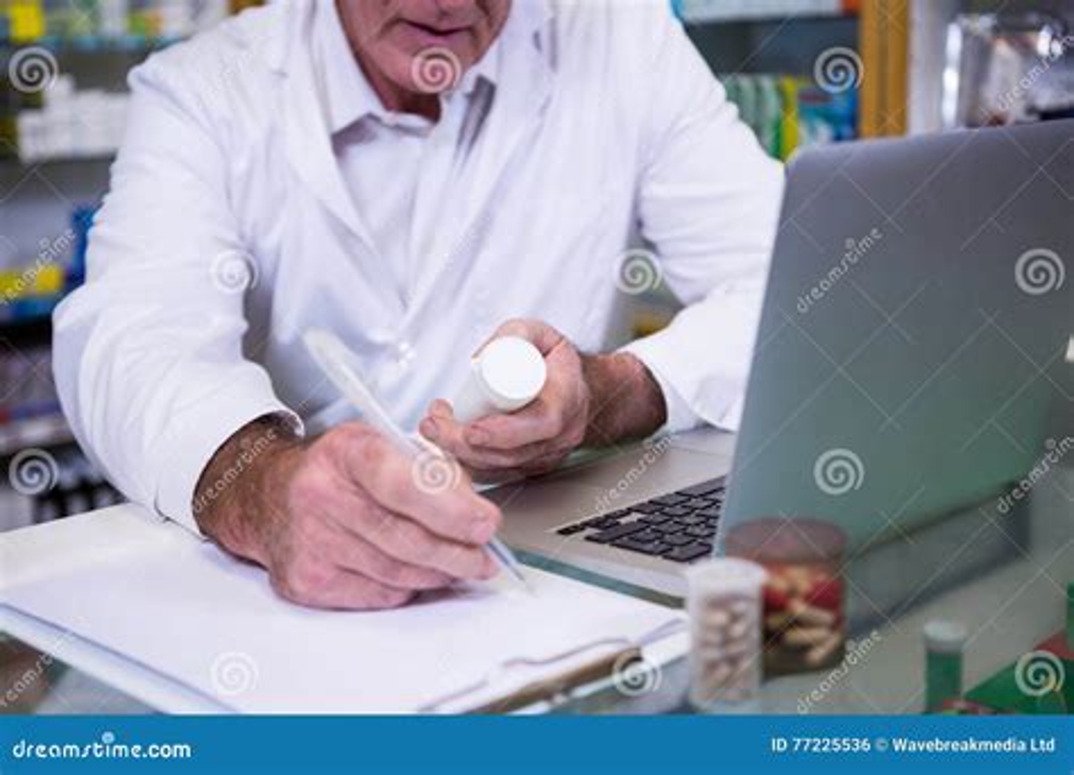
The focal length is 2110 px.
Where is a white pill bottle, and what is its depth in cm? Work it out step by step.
Position in the image: (501, 379)
Opposite edges: (456, 415), (538, 350)
Apparent span = sqrt((538 - 456)^2 + (415 - 350)^2) = 105 px
Actual span ≈ 5.5 cm
Depth = focal length * actual span / apparent span = 2110 * 5.5 / 105 = 110.5 cm
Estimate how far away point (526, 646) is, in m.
0.968
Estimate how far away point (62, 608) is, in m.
1.052
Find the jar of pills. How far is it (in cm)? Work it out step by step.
Position in the image: (798, 590)
Opposite edges: (782, 520), (814, 669)
Apparent span = sqrt((814 - 782)^2 + (669 - 520)^2) = 152 px
Actual span ≈ 7.2 cm
Depth = focal length * actual span / apparent span = 2110 * 7.2 / 152 = 99.9 cm
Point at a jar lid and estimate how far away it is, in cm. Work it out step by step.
Position in the image: (787, 540)
Opposite edges: (726, 540), (846, 540)
Apparent span = 846 - 726 = 120 px
Actual span ≈ 5.7 cm
Depth = focal length * actual span / apparent span = 2110 * 5.7 / 120 = 100.2 cm
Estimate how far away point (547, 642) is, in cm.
97.3
